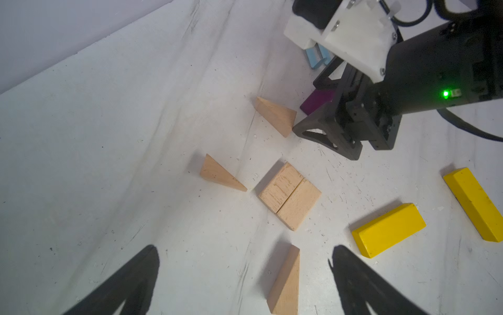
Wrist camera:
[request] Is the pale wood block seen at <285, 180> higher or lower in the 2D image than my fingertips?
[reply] higher
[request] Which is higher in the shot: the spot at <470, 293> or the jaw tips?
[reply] the jaw tips
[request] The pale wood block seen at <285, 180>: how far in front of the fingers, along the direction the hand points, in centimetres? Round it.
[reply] about 13 cm
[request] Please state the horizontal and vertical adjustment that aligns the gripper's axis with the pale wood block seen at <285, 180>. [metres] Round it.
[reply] right: 0.05 m, down: 0.04 m
